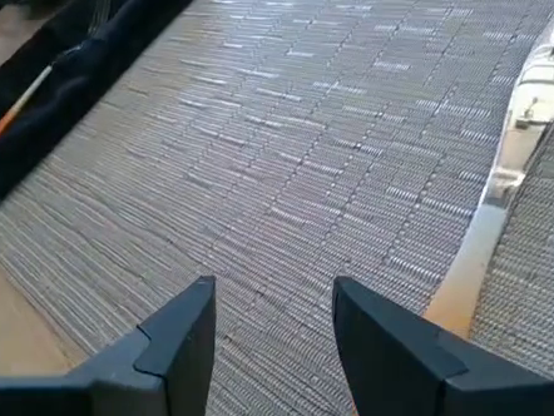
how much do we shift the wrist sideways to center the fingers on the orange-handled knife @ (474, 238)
Just about 6.8 cm right.

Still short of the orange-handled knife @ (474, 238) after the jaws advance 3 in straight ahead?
no

